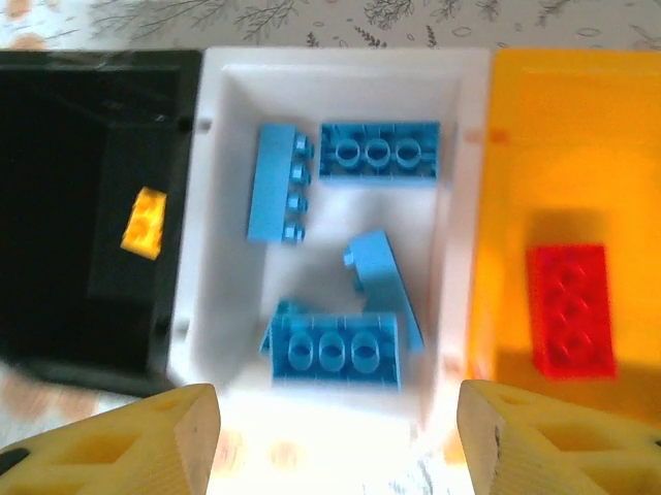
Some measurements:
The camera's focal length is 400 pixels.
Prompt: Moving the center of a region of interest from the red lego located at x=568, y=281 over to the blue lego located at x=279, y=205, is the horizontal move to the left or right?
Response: left

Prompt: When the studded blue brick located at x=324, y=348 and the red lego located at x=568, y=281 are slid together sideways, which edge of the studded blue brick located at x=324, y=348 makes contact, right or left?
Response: right

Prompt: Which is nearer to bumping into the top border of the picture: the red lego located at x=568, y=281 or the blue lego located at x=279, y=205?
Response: the blue lego

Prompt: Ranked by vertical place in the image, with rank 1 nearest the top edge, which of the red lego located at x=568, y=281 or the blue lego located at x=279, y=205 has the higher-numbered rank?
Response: the red lego

